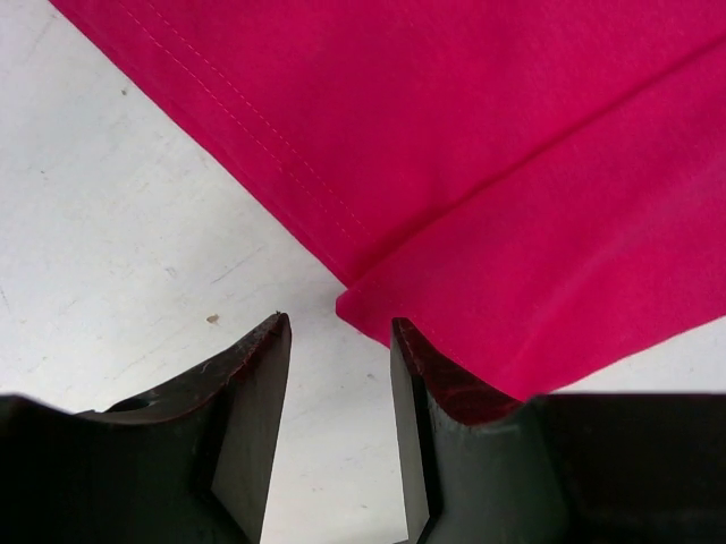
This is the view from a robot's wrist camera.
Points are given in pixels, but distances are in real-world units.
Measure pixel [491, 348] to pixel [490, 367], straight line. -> about 0.012m
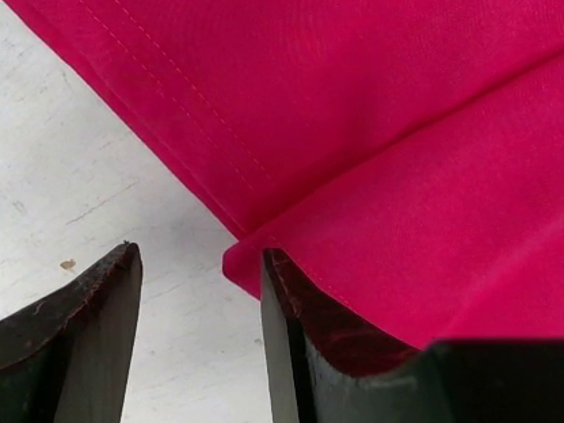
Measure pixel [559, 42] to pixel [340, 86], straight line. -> about 0.053m
